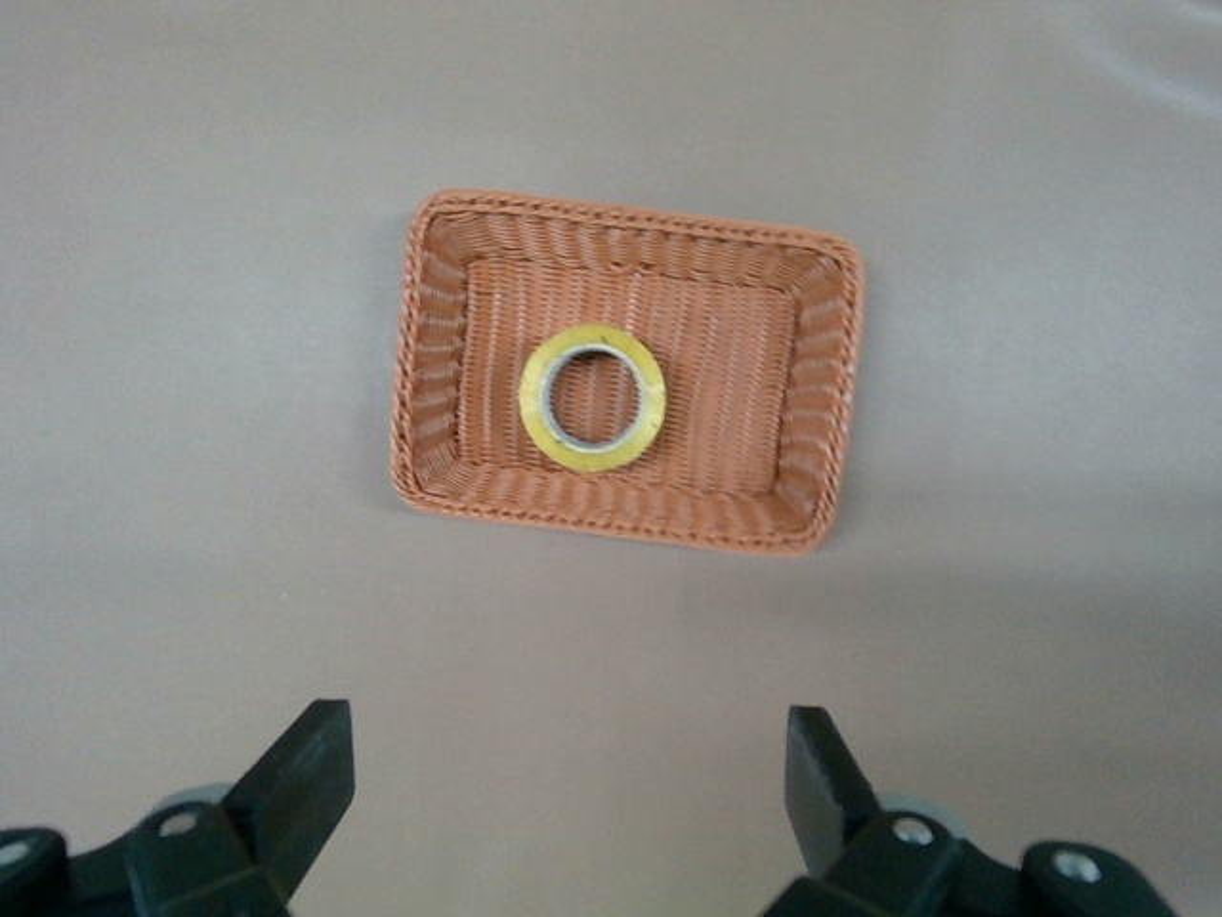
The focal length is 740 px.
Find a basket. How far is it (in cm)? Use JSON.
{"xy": [443, 365], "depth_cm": 60.1}
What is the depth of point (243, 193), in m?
0.61
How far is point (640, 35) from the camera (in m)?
0.60
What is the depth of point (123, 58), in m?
0.60
